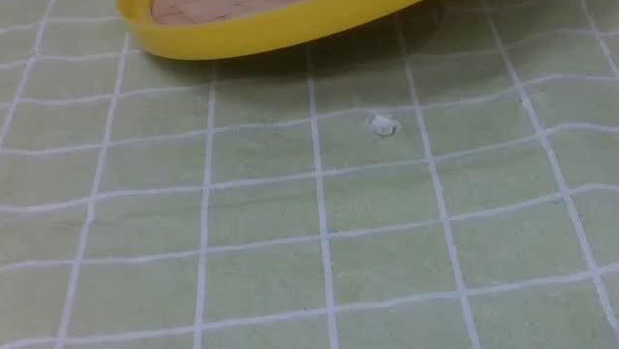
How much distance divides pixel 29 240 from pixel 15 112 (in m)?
0.10

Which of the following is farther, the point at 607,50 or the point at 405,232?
the point at 607,50

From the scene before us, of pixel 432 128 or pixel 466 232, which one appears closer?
pixel 466 232

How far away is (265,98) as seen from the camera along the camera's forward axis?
424mm

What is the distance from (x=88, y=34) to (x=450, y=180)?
233mm

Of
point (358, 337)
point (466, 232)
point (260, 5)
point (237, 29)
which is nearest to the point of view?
point (358, 337)

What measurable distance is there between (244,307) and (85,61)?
0.20m

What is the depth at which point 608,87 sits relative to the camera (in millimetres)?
395

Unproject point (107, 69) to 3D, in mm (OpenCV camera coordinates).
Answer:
(-102, -53, 462)

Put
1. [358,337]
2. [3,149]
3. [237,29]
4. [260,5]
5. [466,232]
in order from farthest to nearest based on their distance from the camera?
[260,5] → [3,149] → [237,29] → [466,232] → [358,337]

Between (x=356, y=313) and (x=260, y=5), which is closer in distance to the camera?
(x=356, y=313)

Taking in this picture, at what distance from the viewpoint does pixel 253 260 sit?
0.34 meters

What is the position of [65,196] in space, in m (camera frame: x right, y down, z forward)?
(-0.103, 0.009, 0.383)

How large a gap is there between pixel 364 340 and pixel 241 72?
186 millimetres

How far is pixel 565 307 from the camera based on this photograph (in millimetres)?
301

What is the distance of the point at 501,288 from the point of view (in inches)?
12.25

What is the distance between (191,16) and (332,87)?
0.295 ft

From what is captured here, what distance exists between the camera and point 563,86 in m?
0.40

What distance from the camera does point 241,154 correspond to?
39.2cm

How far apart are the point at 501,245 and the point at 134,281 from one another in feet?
0.46

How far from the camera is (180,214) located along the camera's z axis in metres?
0.36

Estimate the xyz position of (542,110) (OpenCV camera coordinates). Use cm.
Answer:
(10.3, -2.8, 38.8)

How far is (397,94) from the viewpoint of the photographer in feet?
1.35
